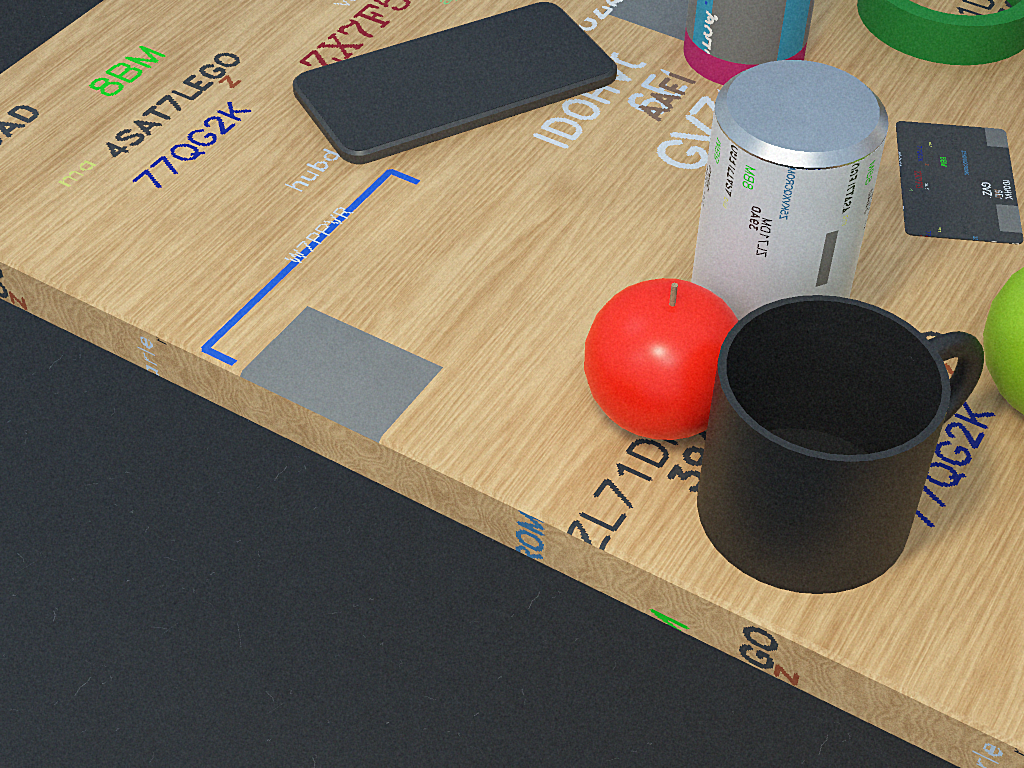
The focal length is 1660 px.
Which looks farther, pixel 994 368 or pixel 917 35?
pixel 917 35

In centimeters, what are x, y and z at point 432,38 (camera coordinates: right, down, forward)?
(-4.1, -17.8, 85.1)

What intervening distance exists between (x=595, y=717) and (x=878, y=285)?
2.584 ft

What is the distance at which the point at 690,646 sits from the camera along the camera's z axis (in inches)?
59.05

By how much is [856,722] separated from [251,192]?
883 mm

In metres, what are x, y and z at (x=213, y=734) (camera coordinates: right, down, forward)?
(-0.257, 0.302, 1.428)

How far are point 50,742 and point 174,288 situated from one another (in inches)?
31.94

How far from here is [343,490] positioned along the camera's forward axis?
1.619 m

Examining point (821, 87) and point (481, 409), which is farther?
point (481, 409)

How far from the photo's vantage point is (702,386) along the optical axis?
63.4cm

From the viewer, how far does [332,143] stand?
79.7 centimetres

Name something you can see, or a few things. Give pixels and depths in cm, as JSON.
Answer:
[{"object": "can", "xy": [787, 184], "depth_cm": 61.6}, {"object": "mug", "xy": [830, 406], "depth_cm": 66.1}]

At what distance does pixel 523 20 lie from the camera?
86.3cm

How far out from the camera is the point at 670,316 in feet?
2.089

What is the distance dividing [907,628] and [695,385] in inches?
4.71

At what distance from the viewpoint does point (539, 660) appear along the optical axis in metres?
1.486

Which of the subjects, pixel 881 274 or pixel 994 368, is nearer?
pixel 994 368

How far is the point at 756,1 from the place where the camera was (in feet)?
2.631
